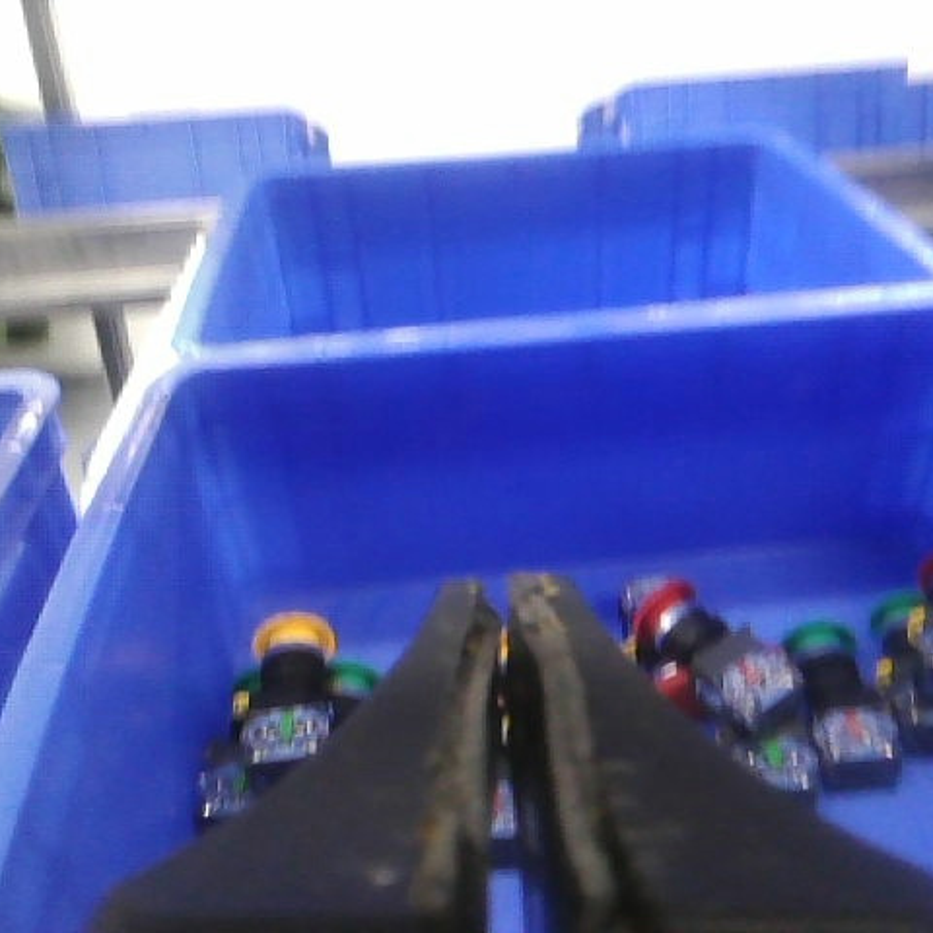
range to the blue crate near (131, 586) from gripper tips (centimetres) ... 29.1
the red-capped button near (663, 619) left/right from fingers (centimetres; use signs: + is right) ... 8.3
left or right from the fingertips to the yellow-capped button near (288, 638) ... left
the yellow-capped button near (288, 638) depth along approach from the jaw tips (centimetres) ... 28.6
